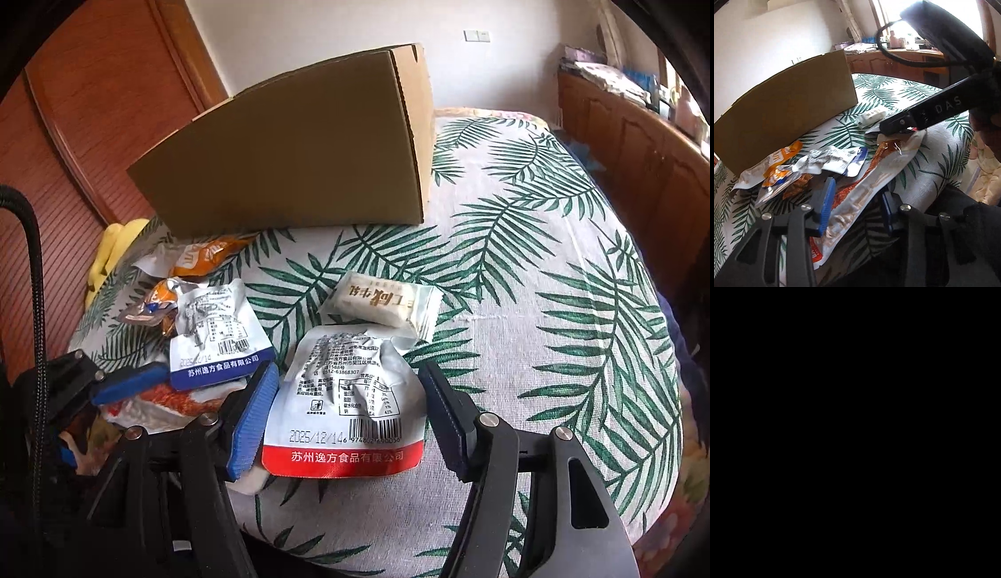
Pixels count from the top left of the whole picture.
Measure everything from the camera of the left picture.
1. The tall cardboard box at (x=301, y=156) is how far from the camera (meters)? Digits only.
0.163
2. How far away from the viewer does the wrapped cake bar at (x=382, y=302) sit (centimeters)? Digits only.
13.8
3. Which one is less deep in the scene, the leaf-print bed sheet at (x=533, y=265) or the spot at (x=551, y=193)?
leaf-print bed sheet at (x=533, y=265)
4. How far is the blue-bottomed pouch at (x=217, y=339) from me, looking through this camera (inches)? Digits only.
6.0
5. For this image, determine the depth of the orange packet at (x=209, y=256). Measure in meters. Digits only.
0.208
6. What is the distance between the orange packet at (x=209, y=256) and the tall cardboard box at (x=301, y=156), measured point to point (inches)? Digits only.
4.5
